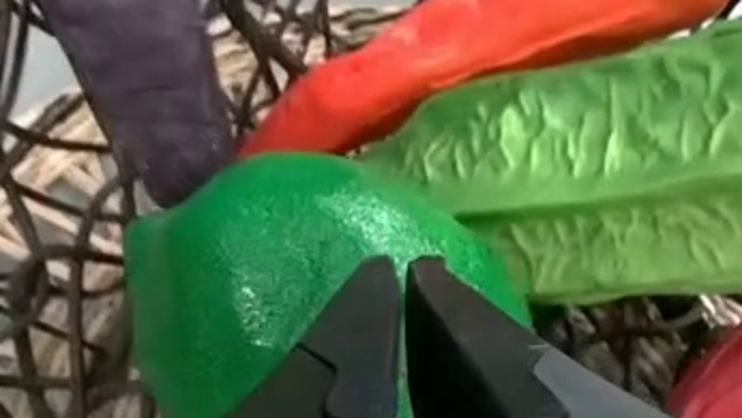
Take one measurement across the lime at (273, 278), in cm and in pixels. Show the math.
Real span ~ 6.7 cm
Edges: (135, 326), (452, 218)
Span in the image = sqrt((452 - 135)**2 + (326 - 218)**2) = 335 px
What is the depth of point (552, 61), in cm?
16.2
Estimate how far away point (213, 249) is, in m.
0.130
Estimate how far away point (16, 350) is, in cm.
19.1
